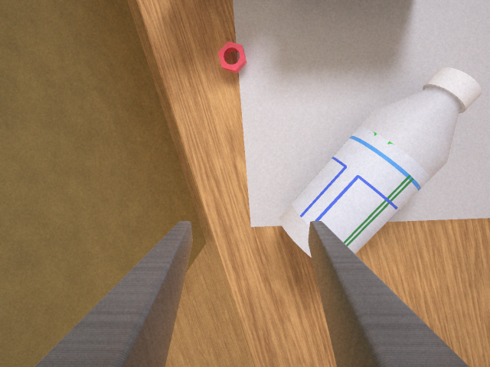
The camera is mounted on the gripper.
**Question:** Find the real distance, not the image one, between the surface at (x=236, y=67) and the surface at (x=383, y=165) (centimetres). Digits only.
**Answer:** 12.8

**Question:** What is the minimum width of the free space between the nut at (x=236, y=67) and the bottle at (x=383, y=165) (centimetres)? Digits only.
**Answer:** 9.8

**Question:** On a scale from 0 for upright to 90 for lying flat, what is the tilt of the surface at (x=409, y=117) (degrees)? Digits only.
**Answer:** 48

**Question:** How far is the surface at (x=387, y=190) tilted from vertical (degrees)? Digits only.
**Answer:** 80

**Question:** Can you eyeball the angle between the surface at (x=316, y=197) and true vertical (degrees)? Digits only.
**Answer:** 38

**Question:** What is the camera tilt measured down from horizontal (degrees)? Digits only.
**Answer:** 78

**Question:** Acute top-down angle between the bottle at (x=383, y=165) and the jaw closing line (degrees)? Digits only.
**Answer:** 51

